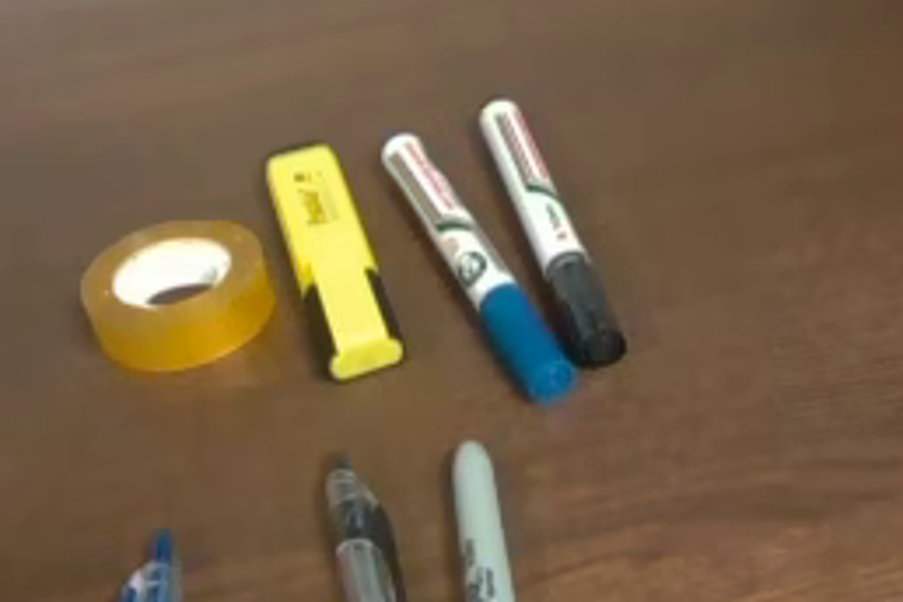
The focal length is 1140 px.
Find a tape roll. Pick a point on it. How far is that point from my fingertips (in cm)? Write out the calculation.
Where the fingertips would meet: pixel (536, 591), depth ≈ 9.5 cm
Tape roll: pixel (166, 260), depth ≈ 36.9 cm
Ahead = object depth - fingertip depth = 36.9 - 9.5 = 27.4 cm
Right of the fingertips ≈ -12.1 cm
Down from the fingertips ≈ -0.7 cm
Total distance = √(ahead² + right² + down²) = √(27.4² + (-12.1)² + (-0.7)²) = 30.0 cm
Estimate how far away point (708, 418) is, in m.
0.318
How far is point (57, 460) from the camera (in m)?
0.323
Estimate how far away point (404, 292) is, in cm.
37.2
